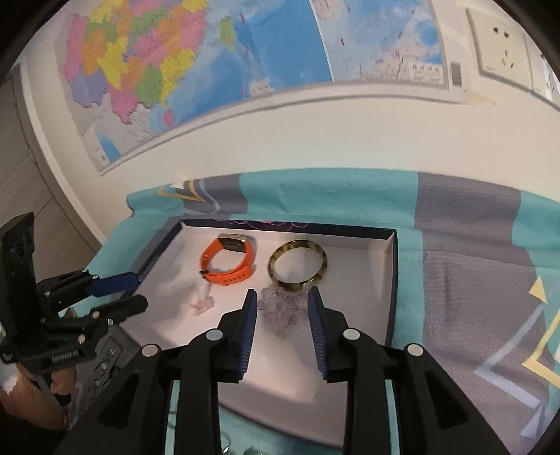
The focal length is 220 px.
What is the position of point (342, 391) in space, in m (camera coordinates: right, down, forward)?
(0.046, 0.111, 0.127)

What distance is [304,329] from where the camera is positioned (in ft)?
0.57

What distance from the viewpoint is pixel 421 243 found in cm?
18.8

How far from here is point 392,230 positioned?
0.596 feet

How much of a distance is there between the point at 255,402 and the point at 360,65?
1.093 ft

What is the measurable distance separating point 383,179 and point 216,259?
231 mm

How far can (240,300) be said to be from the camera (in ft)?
0.69

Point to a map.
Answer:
(209, 52)

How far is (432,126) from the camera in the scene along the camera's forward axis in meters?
0.17

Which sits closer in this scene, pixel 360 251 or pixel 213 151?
pixel 360 251

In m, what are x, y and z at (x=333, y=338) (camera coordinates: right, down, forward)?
(0.021, 0.039, 0.079)

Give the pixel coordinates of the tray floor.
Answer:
(350, 315)

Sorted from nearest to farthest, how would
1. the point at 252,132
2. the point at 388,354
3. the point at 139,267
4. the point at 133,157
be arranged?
1. the point at 388,354
2. the point at 252,132
3. the point at 139,267
4. the point at 133,157

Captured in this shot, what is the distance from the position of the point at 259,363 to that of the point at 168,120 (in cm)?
38.7

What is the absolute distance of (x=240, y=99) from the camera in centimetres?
23.8

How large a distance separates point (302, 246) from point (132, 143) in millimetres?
449

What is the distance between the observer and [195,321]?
20.6 centimetres

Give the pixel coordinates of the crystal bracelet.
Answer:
[280,309]

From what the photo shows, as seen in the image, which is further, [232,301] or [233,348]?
[232,301]

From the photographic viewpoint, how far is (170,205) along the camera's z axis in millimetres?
434
